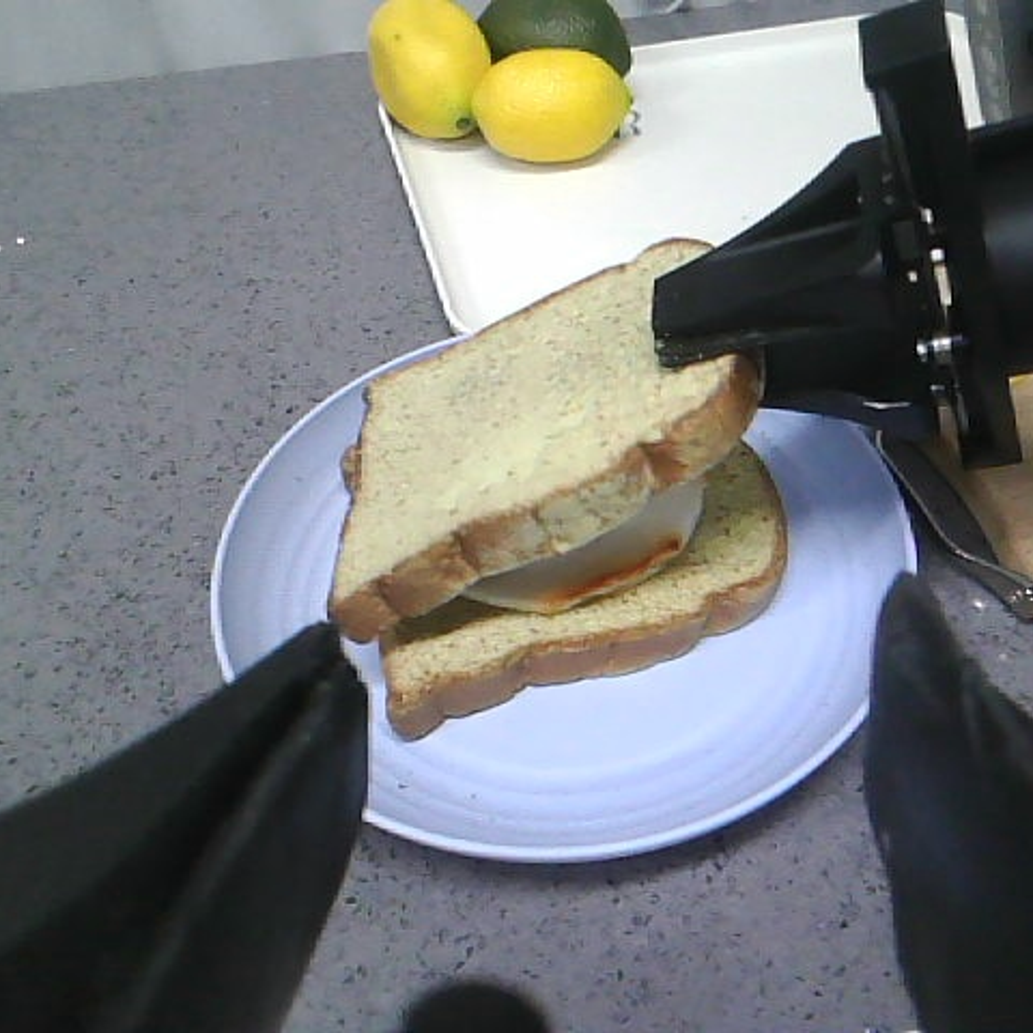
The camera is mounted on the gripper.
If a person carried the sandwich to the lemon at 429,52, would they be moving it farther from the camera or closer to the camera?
Farther.

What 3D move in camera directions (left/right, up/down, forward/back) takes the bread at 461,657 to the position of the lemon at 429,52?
Left by 5.5 centimeters, up by 27.1 centimeters, forward by 23.1 centimeters.

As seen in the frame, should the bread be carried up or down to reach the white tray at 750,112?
Up.

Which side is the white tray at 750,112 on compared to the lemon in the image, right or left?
Right.

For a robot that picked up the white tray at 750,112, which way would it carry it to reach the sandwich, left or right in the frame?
Left.

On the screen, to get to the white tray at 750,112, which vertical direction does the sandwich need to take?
Up.

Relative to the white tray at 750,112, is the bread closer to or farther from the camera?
Closer.

